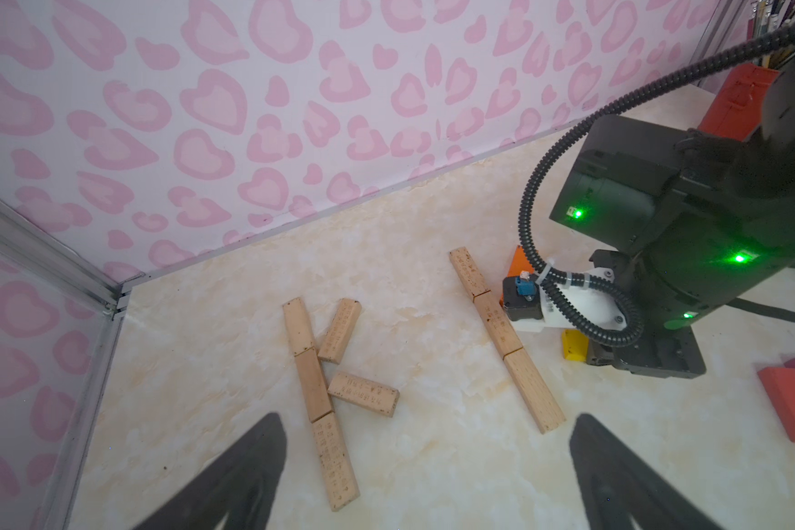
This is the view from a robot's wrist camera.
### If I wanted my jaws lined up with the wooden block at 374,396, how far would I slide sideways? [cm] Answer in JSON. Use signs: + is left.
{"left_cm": 5.6}

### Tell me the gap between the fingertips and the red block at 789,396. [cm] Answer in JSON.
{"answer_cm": 39.3}

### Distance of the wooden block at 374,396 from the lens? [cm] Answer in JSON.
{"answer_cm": 32.4}

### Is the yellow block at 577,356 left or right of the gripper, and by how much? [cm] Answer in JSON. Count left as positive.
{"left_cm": -15.9}

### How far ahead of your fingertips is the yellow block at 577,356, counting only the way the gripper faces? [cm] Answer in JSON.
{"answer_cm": 18.0}

